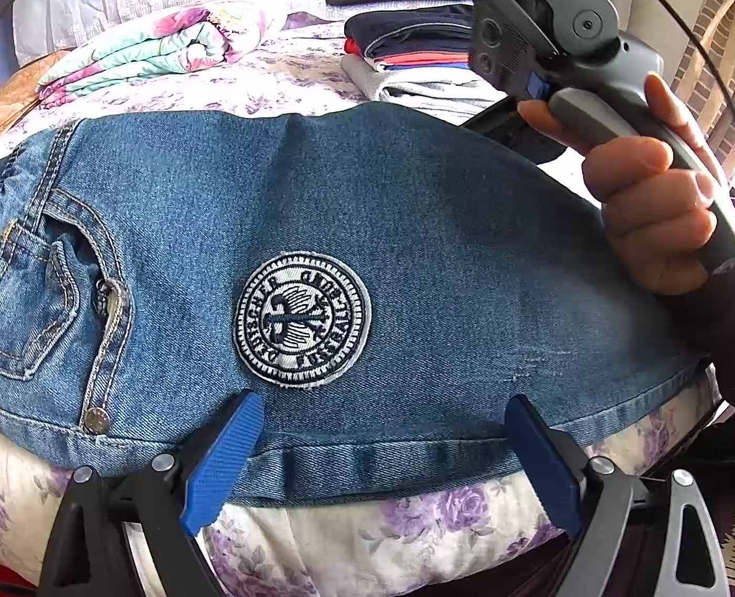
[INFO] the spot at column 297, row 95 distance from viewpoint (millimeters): 305
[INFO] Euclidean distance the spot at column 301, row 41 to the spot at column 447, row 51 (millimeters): 430
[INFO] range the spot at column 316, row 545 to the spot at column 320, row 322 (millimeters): 81
